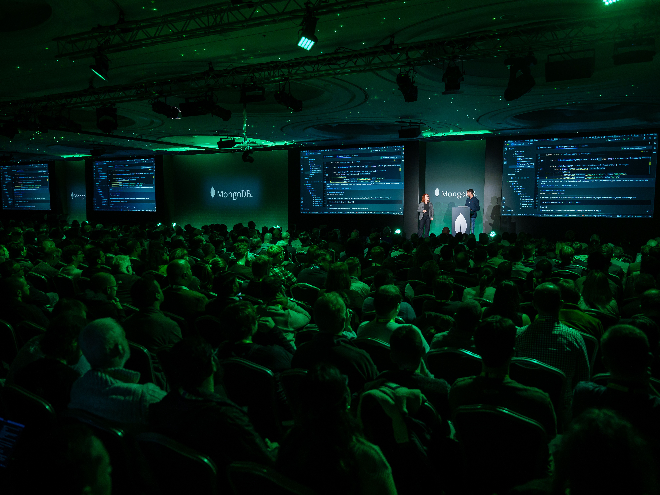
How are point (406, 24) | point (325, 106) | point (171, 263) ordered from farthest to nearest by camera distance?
1. point (325, 106)
2. point (406, 24)
3. point (171, 263)

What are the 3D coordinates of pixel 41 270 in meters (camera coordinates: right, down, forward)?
(-3.72, 0.29, 5.69)

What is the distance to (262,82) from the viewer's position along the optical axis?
23.6ft

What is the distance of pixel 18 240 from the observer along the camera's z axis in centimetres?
758

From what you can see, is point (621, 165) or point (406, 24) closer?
point (406, 24)

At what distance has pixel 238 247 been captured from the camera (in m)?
6.10

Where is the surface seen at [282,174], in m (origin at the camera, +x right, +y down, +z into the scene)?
(-1.78, -2.74, 16.71)

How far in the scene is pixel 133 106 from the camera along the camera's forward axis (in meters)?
9.74

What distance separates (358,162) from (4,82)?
9.03m

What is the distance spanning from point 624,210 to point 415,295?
29.4ft

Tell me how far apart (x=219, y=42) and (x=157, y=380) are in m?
4.75

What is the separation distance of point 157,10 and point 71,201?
18.5 metres

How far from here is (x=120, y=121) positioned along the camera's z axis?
1203cm

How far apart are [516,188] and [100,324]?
12.0 m

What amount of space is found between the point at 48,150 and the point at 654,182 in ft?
65.6

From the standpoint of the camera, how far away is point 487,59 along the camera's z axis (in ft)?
24.8

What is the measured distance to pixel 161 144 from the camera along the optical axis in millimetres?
15616

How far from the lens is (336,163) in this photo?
14.3 metres

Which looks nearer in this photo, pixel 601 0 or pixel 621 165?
pixel 601 0

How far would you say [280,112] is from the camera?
1027 centimetres

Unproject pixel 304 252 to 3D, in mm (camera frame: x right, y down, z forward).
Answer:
(-481, 87, 8197)

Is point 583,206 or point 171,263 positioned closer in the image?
point 171,263

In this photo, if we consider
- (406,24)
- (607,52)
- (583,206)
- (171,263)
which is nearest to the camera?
(171,263)
